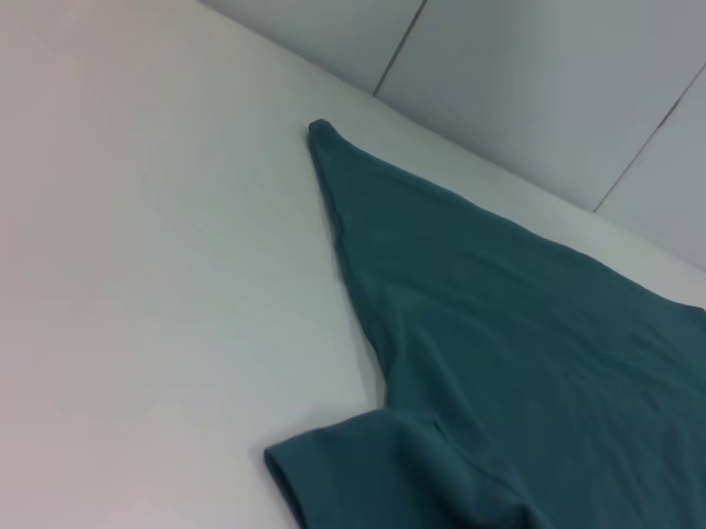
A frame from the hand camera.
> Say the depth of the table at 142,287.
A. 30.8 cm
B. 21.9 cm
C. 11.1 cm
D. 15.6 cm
A.
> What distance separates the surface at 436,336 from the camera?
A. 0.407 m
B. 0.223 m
A.
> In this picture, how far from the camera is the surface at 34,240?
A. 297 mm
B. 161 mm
A.
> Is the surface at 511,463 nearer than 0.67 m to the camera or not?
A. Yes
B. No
A.
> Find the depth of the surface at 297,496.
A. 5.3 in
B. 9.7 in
B.
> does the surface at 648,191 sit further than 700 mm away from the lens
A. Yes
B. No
A.
